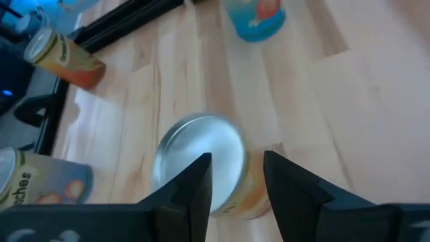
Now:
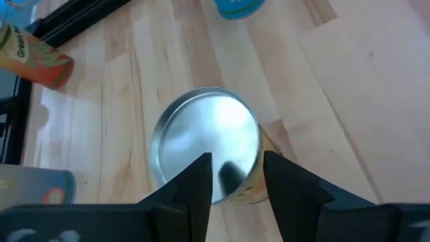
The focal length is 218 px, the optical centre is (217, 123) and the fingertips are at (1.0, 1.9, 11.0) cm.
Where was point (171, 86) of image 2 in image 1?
[186, 101]
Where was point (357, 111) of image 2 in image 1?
[356, 145]
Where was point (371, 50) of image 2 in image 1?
[377, 86]
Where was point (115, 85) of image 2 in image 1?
[137, 94]
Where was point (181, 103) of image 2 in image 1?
[184, 123]
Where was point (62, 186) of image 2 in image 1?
[83, 180]
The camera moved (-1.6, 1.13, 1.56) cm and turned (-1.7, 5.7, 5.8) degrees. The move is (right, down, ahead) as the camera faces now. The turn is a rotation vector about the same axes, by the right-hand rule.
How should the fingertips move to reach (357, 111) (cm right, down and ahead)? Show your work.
Match in image 1: (356, 145)
Lens distortion: small
Corrected for the turn = (356, 145) rotated by (1.7, -5.7, -5.8) degrees = (328, 125)
Parallax in x = 328 - 357 = -29 px
Pixels from centre = 328 - 217 = 111 px
Depth = (focal length · move right - pixels from centre · move ahead) / parallax = (218 · (-1.6) - 111 · 1.56) / (-29) = (-348.8 - 173.16) / (-29) = -521.96 / (-29) = 18.0 cm
Right of the camera ≈ 11.7 cm
Down from the camera ≈ -0.9 cm
From the fingertips = (right, down, depth) - fingertips = (11.7, -0.9, 18.0) - (1.0, 1.9, 11.0) = (10.7, -2.8, 7.0) cm
Between the fingers? no
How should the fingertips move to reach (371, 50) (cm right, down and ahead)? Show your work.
Match in image 1: (377, 86)
Lens distortion: small
Corrected for the turn = (377, 86) rotated by (1.7, -5.7, -5.8) degrees = (342, 68)
Parallax in x = 342 - 371 = -29 px
Pixels from centre = 342 - 217 = 125 px
Depth = (focal length · move right - pixels from centre · move ahead) / parallax = (218 · (-1.6) - 125 · 1.56) / (-29) = (-348.8 - 195) / (-29) = -543.8 / (-29) = 18.8 cm
Right of the camera ≈ 13.5 cm
Down from the camera ≈ -6.3 cm
From the fingertips = (right, down, depth) - fingertips = (13.5, -6.3, 18.8) - (1.0, 1.9, 11.0) = (12.5, -8.2, 7.8) cm
Between the fingers? no
